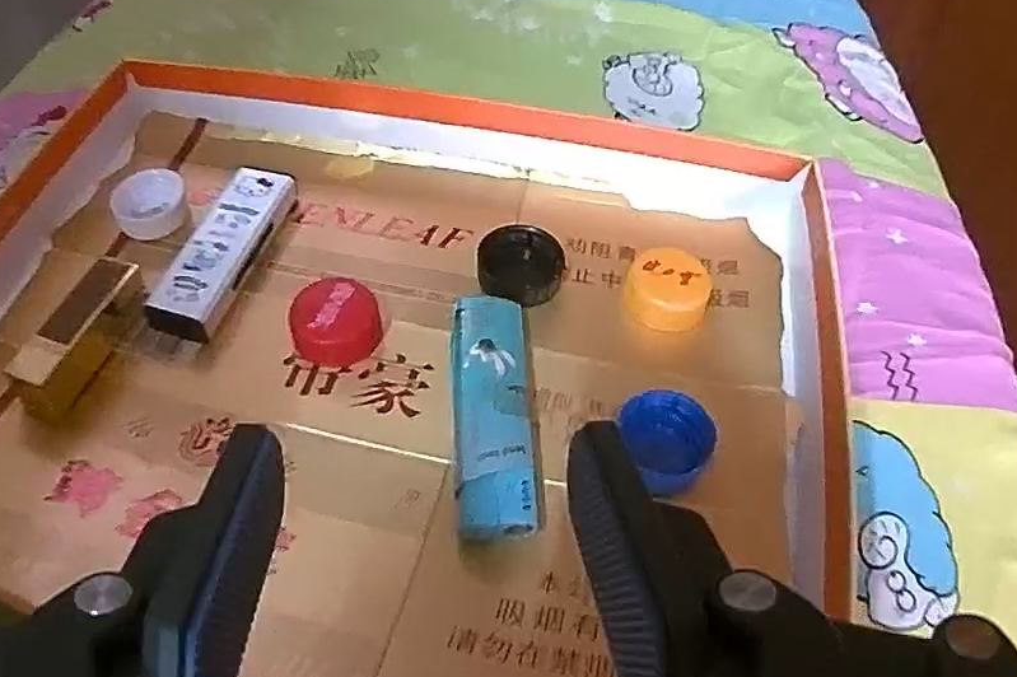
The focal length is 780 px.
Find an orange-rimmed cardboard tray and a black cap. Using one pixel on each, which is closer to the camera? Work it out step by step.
Orange-rimmed cardboard tray: at (407, 635), depth ≈ 18.0 cm
Black cap: at (519, 262), depth ≈ 26.7 cm
Comparison: 18.0 < 26.7
Closer: orange-rimmed cardboard tray
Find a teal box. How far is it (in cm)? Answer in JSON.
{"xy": [491, 360], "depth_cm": 23.4}
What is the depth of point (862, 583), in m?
0.192
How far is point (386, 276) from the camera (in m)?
0.279
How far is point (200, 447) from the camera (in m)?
0.226
